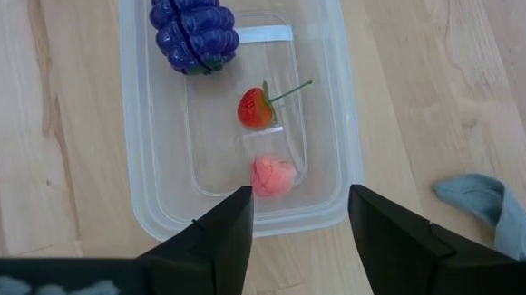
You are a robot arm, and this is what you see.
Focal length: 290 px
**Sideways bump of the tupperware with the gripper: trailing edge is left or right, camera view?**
right

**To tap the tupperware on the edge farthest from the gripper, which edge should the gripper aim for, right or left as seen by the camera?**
left

